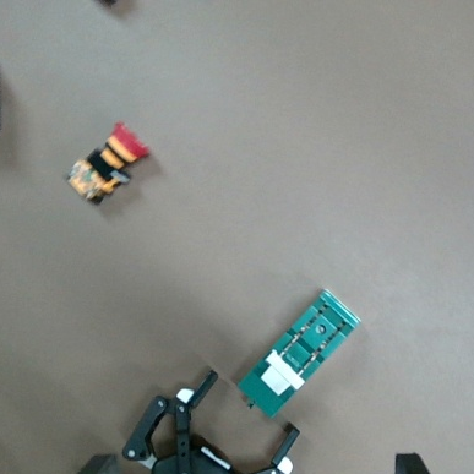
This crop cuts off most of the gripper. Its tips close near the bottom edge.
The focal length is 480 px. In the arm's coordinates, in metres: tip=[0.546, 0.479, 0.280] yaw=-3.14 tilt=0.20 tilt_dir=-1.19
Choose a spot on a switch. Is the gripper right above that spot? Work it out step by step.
Switch: pixel (299, 350)
Where the gripper would land: (296, 384)
Gap right in the image ~ 0.002 m
Gap up in the image ~ 0.028 m
Image right, in the arm's axes = (cos(yaw), sin(yaw)) = (cos(-3.14), sin(-3.14)) = (-1.000, -0.002)
Image up, in the arm's axes = (-sin(yaw), cos(yaw)) = (0.002, -1.000)
Move = gap right * image right + gap up * image up = 0.002 * (-1.000, -0.002) + 0.028 * (0.002, -1.000) = (-0.002, -0.028) m
New position = tip + move = (0.546, 0.479) + (-0.002, -0.028) = (0.544, 0.451) m
Distance to move = sqrt((-0.002)**2 + (-0.028)**2) = 0.028 m
Lined up (within 0.02 m)? 0.028 >= 0.02, so no
